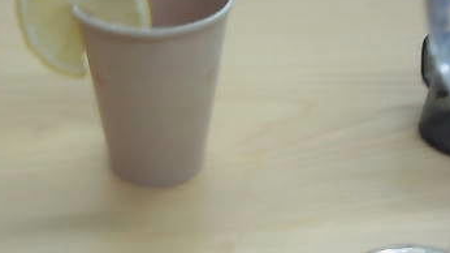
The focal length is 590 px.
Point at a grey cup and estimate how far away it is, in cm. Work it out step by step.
Pixel: (154, 74)
Endpoints: (89, 61), (214, 85)
Span in the image = √((214 − 89)² + (85 − 61)²) = 127 px
Physical span ≈ 6.0 cm
Depth = focal length × physical span ÷ span in the image = 590 × 6.0 ÷ 127 = 27.9 cm
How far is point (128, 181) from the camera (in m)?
0.314
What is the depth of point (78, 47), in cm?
26.8
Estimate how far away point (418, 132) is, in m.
0.346
